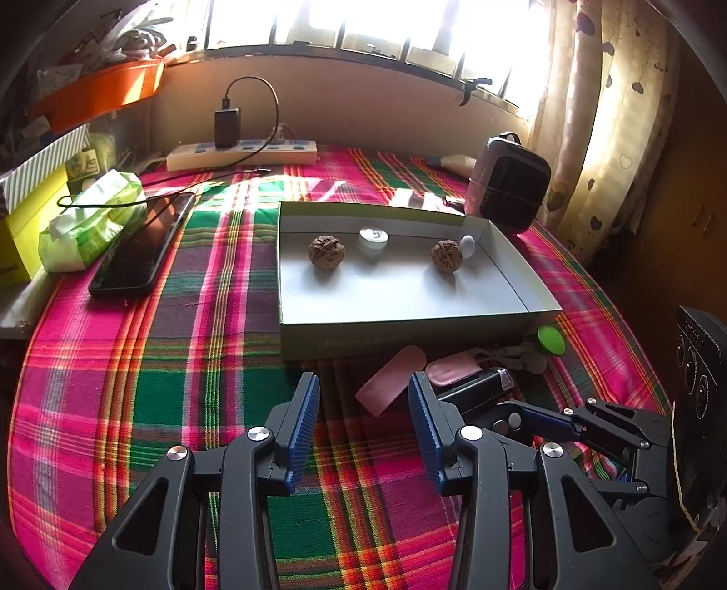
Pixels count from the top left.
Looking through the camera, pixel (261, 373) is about 16.1 cm away.
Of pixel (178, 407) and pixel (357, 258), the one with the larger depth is pixel (357, 258).
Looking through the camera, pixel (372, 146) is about 54.9 cm away.
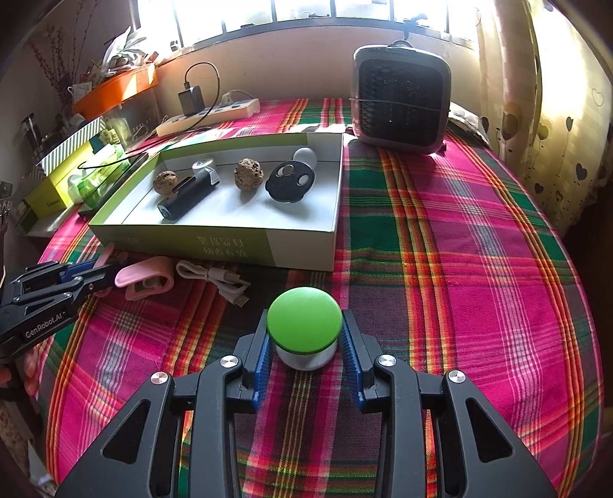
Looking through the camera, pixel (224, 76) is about 45.9 cm away.
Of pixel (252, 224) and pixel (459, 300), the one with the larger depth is pixel (252, 224).
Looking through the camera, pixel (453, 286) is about 13.4 cm away.
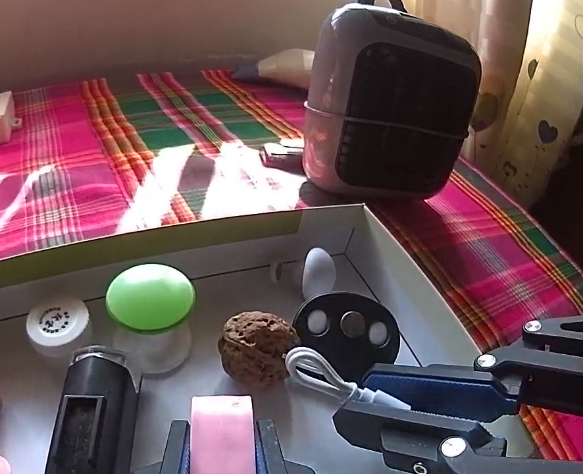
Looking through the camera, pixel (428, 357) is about 17.8 cm away.
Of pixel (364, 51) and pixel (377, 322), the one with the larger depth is pixel (364, 51).
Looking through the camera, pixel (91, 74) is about 42.3 cm away.
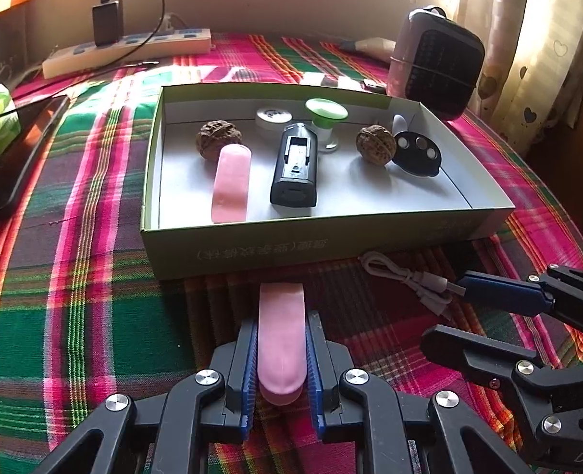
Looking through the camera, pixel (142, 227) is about 10.1 cm away.
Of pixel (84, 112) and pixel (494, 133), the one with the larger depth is pixel (494, 133).
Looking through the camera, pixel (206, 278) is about 13.6 cm away.
